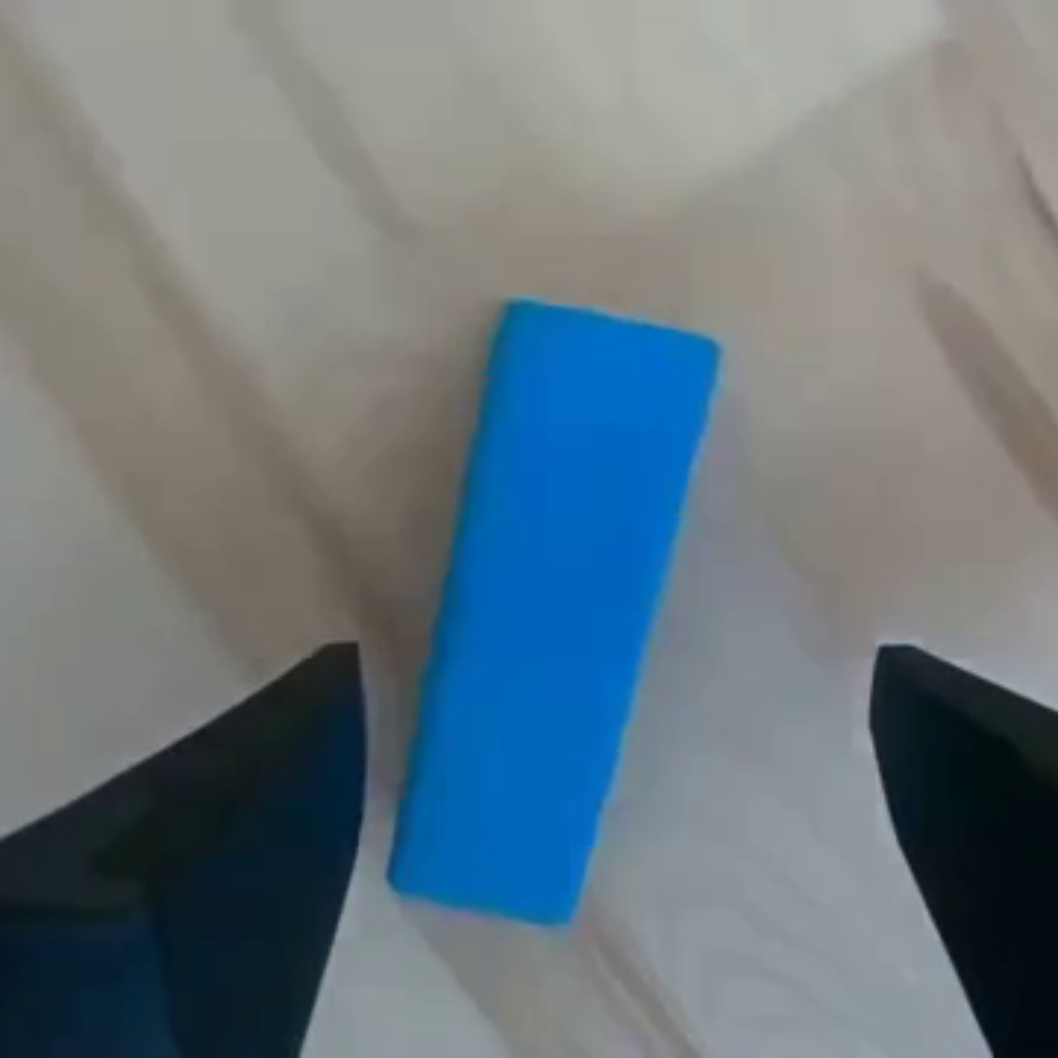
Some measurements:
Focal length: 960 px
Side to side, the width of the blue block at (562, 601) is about 2 cm.
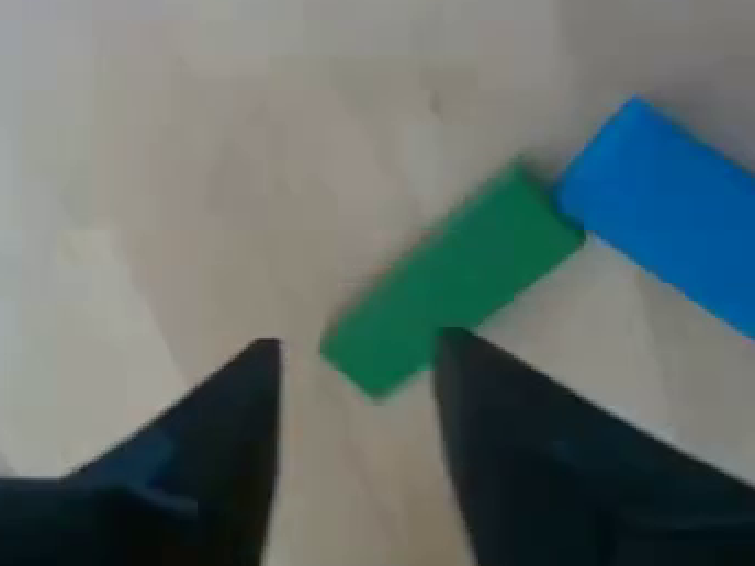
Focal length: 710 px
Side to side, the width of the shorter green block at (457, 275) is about 3 cm.
